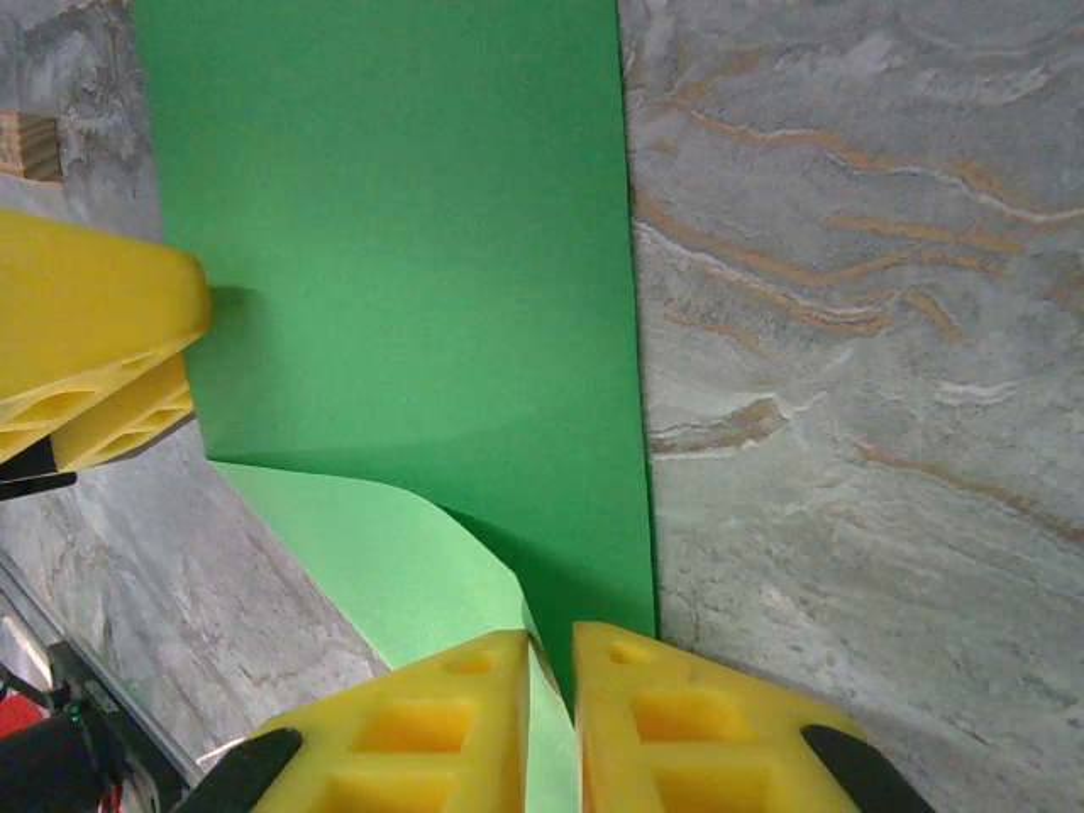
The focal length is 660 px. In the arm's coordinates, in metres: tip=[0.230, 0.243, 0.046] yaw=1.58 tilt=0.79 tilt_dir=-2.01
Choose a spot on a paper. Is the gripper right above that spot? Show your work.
Paper: pixel (407, 254)
Spot straight below the gripper: (672, 588)
Gap right in the picture ≈ -0.055 m
Gap up in the picture ≈ 0.062 m
Picture right, in the arm's axes = (cos(yaw), sin(yaw)) = (cos(1.58), sin(1.58)) = (-0.009, 1.000)
Picture up, in the arm's axes = (-sin(yaw), cos(yaw)) = (-1.000, -0.009)
Move = gap right * picture right + gap up * picture up = -0.055 * (-0.009, 1.000) + 0.062 * (-1.000, -0.009) = (-0.062, -0.056) m
Goal = tip + move = (0.230, 0.243) + (-0.062, -0.056) = (0.168, 0.187) m
Distance to move = sqrt((-0.062)^2 + (-0.056)^2) = 0.084 m
Lined up (within 0.02 m)? 0.084 >= 0.02, so no
